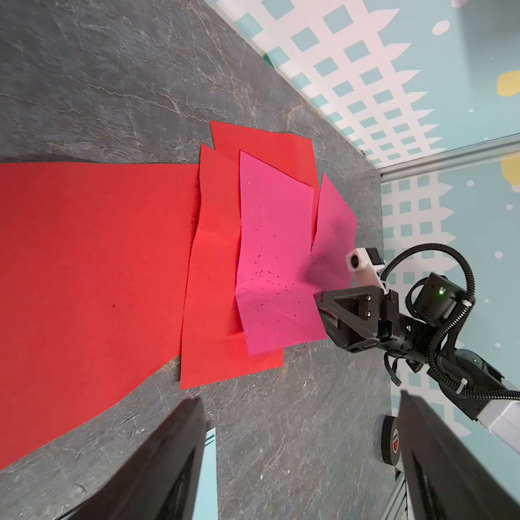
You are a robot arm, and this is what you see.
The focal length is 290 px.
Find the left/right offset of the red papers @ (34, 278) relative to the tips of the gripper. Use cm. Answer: left: 15.4
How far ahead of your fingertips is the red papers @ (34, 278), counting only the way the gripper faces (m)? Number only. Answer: 0.083
